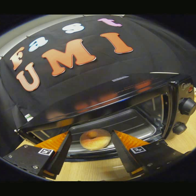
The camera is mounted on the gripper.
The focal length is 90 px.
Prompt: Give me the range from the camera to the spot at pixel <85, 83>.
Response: The spot at pixel <85, 83> sits 696 millimeters from the camera.

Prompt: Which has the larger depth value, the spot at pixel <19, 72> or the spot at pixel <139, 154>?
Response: Given the spot at pixel <19, 72> and the spot at pixel <139, 154>, the farther one from the lens is the spot at pixel <19, 72>.

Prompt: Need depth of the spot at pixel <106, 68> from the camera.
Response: From the viewpoint of this photo, the spot at pixel <106, 68> is 655 millimeters away.

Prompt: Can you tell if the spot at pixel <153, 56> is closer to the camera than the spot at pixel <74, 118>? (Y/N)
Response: N

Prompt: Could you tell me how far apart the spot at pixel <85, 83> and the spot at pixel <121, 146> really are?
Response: distance from the spot at pixel <85, 83> to the spot at pixel <121, 146> is roughly 646 millimeters

